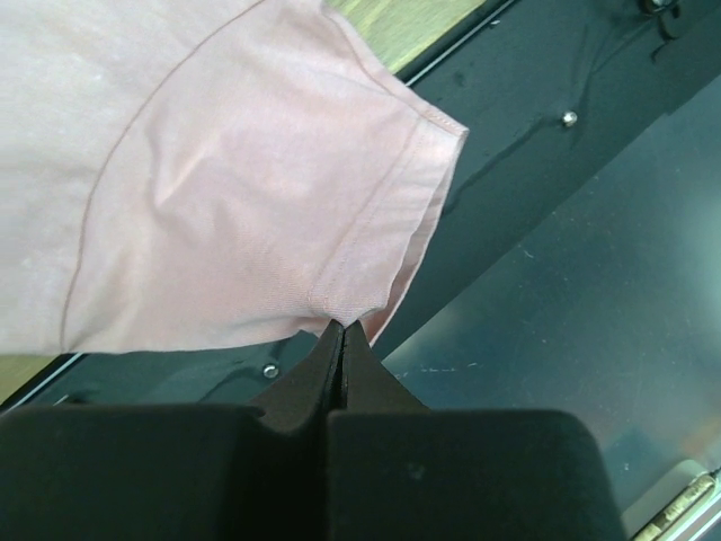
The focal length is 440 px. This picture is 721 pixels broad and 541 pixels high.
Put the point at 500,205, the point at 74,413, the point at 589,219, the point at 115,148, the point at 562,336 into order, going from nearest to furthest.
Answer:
the point at 74,413
the point at 115,148
the point at 500,205
the point at 589,219
the point at 562,336

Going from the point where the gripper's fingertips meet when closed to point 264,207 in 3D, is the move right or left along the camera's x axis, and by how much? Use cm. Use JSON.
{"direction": "left", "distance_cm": 4.5}

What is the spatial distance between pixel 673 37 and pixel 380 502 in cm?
36.3

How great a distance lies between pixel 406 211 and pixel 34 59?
0.182m

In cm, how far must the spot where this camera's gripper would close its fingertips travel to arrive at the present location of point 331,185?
10.8

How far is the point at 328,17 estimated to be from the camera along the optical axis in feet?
0.710

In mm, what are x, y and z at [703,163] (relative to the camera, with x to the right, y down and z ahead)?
(253, -83, 324)

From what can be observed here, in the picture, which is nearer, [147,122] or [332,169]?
[147,122]

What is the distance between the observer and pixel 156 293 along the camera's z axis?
0.225m

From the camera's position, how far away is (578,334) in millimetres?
336

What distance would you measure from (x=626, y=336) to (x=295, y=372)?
342 mm

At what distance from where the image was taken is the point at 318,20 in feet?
0.705

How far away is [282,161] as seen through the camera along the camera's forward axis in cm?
22.6

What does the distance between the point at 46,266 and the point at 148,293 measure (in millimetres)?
46

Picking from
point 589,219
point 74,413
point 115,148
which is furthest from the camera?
point 589,219

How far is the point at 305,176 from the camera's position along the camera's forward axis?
0.231 m

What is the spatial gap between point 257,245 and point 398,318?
10.3 centimetres

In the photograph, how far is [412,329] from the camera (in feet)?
0.946

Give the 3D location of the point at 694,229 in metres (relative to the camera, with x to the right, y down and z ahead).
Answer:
(0.259, -0.037, 0.341)

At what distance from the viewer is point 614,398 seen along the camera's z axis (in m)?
0.371

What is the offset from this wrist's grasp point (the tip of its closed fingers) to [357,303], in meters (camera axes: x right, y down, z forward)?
(0.003, -0.004, 0.088)

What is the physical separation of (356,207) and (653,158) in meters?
0.226

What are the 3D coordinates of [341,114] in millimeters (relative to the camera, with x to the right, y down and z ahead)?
(-11, -84, 228)

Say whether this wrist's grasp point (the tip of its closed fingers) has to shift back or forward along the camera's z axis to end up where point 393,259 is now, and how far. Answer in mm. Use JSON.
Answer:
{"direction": "forward", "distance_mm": 96}

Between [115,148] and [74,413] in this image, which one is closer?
[74,413]

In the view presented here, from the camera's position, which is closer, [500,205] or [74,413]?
[74,413]

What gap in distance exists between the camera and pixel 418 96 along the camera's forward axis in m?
0.245
